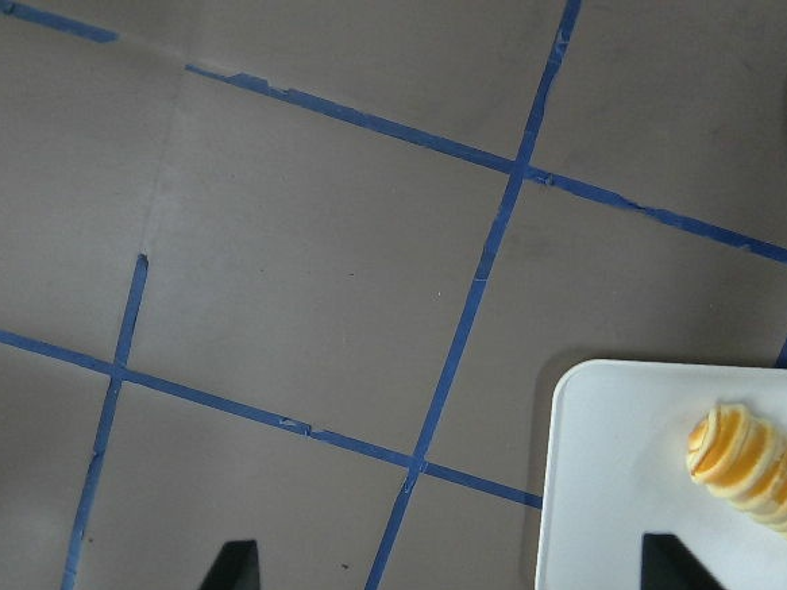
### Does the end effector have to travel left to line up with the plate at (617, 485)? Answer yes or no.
No

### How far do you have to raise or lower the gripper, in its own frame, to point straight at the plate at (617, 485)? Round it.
Shift 10 cm down.

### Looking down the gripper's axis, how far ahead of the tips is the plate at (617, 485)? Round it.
Close to 32 cm.

